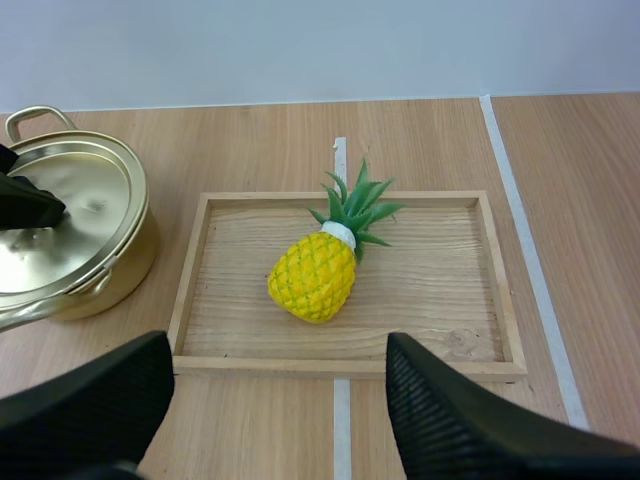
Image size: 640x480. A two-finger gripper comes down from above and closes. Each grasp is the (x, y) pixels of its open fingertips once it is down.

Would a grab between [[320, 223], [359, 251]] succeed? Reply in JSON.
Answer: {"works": false, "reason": "too_narrow"}

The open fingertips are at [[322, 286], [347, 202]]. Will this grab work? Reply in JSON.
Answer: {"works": false, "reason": "finger_hits_object"}

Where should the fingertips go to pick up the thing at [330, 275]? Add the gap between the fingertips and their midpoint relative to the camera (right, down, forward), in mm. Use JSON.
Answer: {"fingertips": [[296, 219], [378, 266]], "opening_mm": 80, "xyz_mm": [10, -1, 314]}

